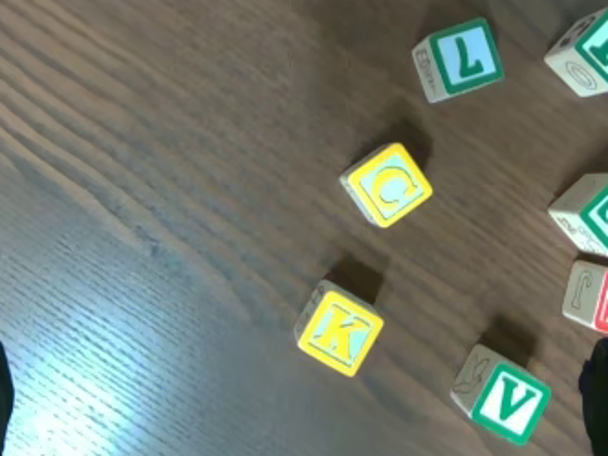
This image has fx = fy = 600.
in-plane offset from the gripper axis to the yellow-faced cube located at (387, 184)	Right by 4 cm, down by 6 cm.
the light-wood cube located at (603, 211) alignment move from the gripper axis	Right by 15 cm, down by 7 cm.
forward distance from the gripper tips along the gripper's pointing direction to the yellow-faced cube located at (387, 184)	17 cm.
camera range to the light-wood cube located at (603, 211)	28 cm.
